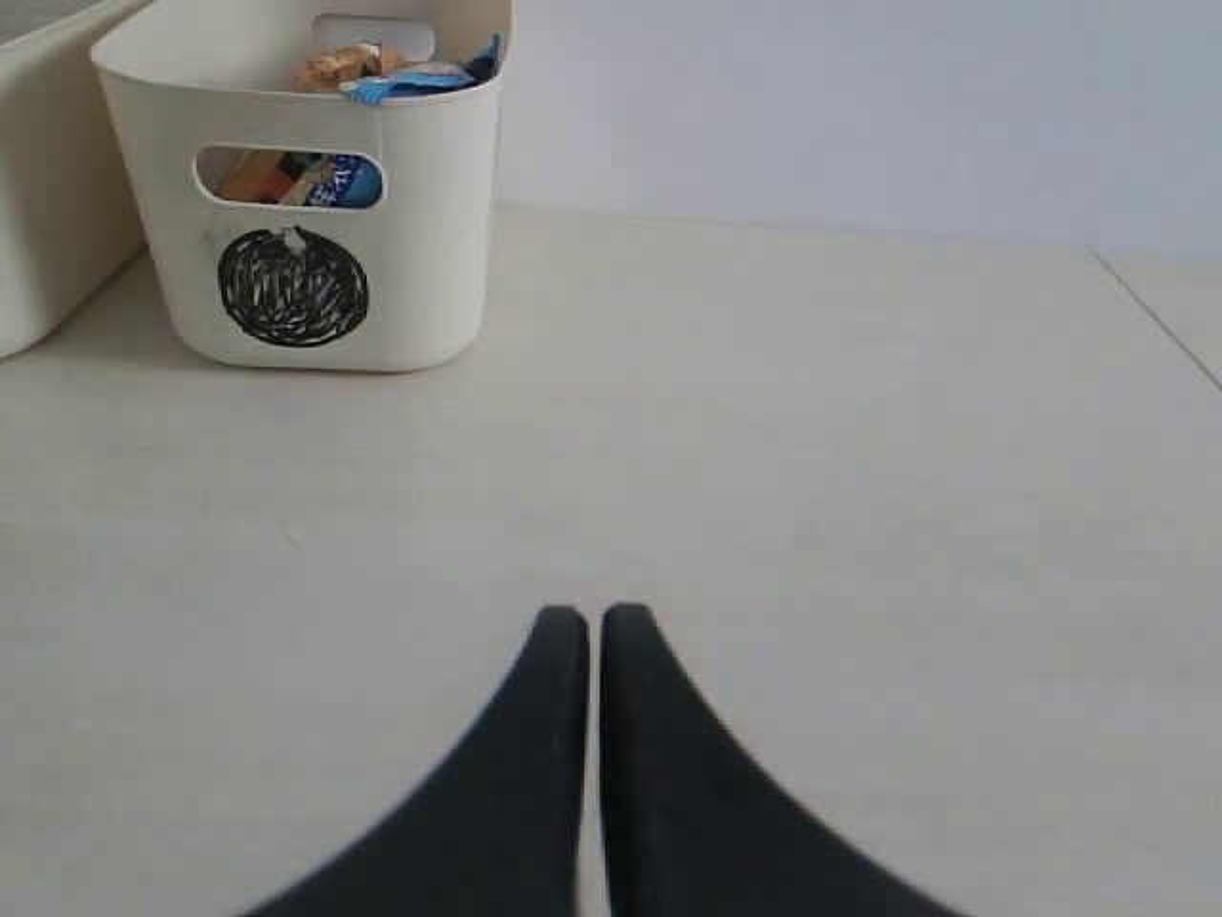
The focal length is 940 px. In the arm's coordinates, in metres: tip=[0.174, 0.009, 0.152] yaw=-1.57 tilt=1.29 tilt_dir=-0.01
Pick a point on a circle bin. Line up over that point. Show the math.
Circle bin: pixel (294, 289)
Spot straight below the gripper: below the image
Gap right in the image ≈ -0.136 m
Gap up in the image ≈ 0.312 m
Image right, in the arm's axes = (cos(yaw), sin(yaw)) = (cos(-1.57), sin(-1.57)) = (0.001, -1.000)
Image up, in the arm's axes = (-sin(yaw), cos(yaw)) = (1.000, 0.001)
Move = gap right * image right + gap up * image up = -0.136 * (0.001, -1.000) + 0.312 * (1.000, 0.001) = (0.312, 0.136) m
Target = tip + move = (0.174, 0.009) + (0.312, 0.136) = (0.486, 0.145) m
Length of the move = sqrt(0.312^2 + 0.136^2) = 0.340 m
Lined up to begin with (within 0.02 m)? 0.340 >= 0.02, so no
